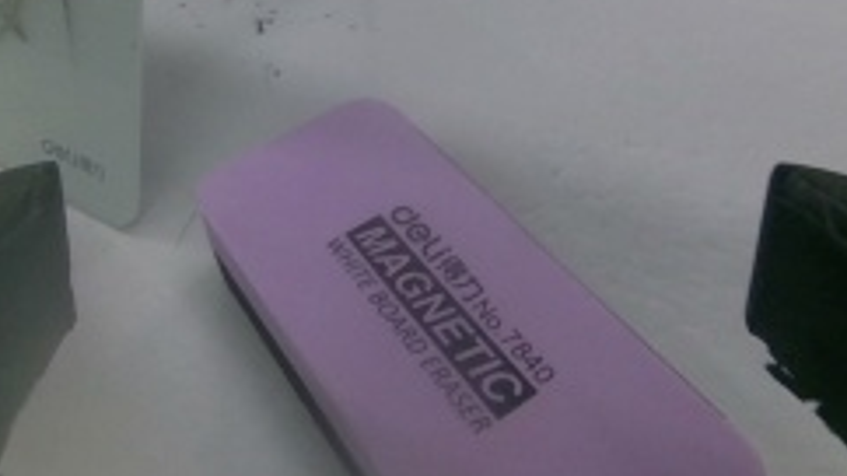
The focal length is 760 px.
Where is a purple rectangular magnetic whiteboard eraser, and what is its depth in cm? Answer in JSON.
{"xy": [537, 449], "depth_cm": 11.8}
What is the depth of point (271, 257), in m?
0.148
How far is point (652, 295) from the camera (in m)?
0.168
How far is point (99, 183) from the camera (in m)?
0.188
